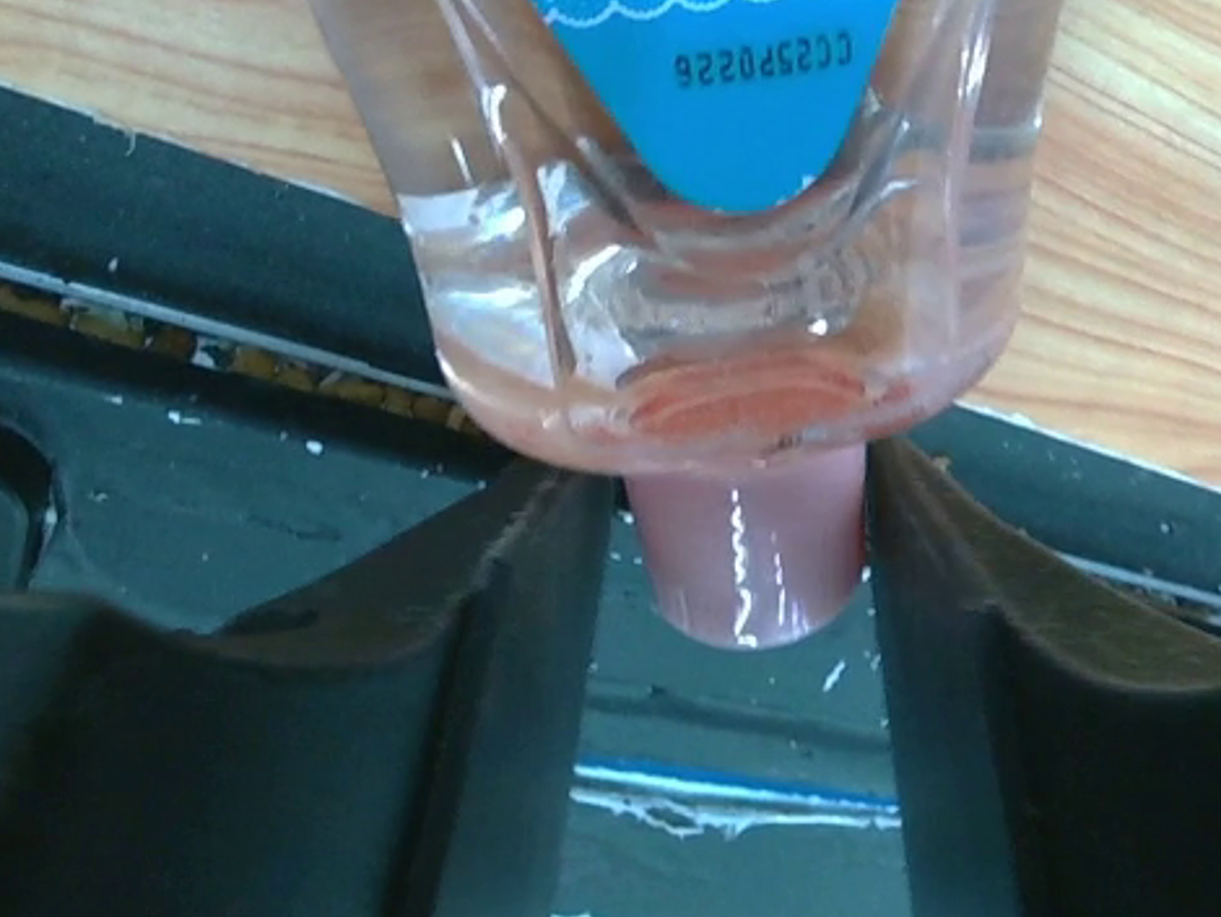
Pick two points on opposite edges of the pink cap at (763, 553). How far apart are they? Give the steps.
True size: about 2.6 cm
Endpoints: (651, 569), (860, 540)
Size in pixels = sqrt((860 - 651)^2 + (569 - 540)^2) = 211 px
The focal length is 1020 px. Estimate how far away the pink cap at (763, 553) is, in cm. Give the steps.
Distance = focal length * true size / size in pixels = 1020 * 2.6 / 211 = 12.6 cm
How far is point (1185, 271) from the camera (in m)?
0.157
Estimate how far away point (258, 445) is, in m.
0.147
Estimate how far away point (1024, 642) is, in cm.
7.4
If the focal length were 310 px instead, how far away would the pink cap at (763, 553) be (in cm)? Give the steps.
Distance = focal length * true size / size in pixels = 310 * 2.6 / 211 = 3.8 cm
